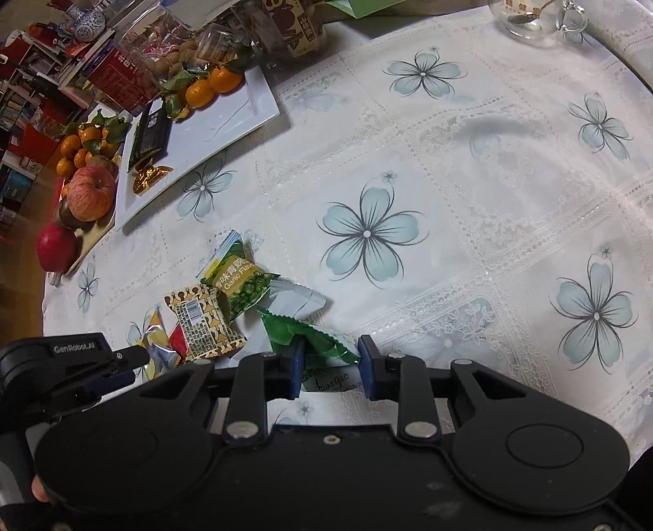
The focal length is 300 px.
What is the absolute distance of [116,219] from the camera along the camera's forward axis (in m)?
0.311

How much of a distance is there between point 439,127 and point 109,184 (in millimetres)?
417

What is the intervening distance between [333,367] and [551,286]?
0.155m

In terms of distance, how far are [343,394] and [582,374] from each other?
0.169 m

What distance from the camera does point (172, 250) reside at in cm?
28.2

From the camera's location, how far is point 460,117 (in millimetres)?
221

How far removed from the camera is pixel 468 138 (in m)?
0.215

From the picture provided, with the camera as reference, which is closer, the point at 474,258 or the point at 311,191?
the point at 474,258

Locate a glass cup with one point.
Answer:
(531,18)

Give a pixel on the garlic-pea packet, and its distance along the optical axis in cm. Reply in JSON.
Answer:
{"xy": [240, 282], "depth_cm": 21.6}

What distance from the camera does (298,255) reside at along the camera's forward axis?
23.4 cm

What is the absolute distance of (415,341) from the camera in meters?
0.191

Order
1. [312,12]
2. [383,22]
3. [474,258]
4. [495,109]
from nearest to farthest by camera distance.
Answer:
[474,258] < [495,109] < [312,12] < [383,22]

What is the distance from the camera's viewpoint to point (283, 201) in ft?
0.830

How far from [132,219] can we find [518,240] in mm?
409

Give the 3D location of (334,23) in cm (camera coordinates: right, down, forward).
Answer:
(0.1, -33.1, 31.6)

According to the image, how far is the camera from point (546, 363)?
0.157 meters

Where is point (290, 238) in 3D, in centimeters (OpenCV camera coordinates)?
(-3.4, -2.4, 24.1)

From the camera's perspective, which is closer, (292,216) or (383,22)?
(292,216)
